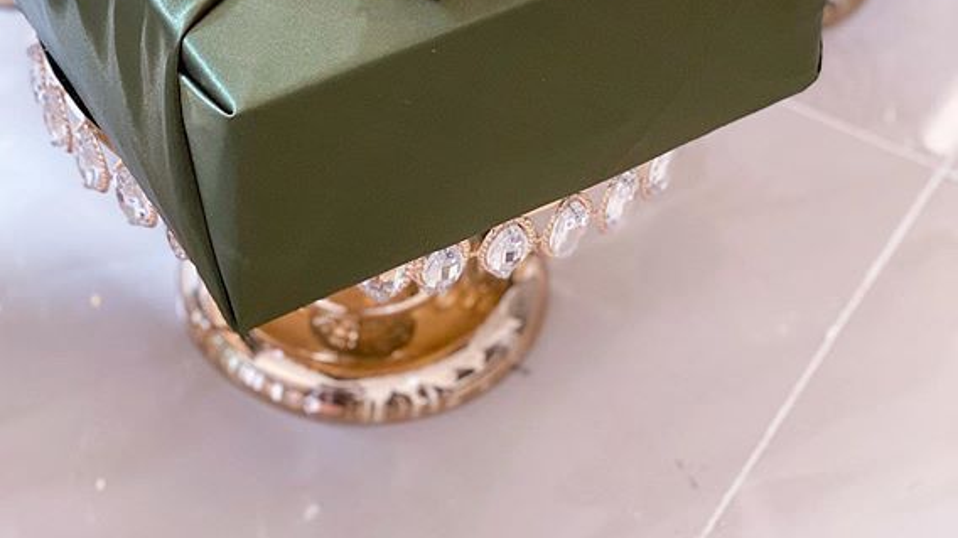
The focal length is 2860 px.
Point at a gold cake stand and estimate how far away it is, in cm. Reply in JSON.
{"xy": [378, 317], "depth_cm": 120.5}
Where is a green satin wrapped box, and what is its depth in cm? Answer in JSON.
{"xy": [282, 24], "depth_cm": 95.7}
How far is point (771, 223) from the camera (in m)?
1.288
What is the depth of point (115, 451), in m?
1.166
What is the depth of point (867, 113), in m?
1.350
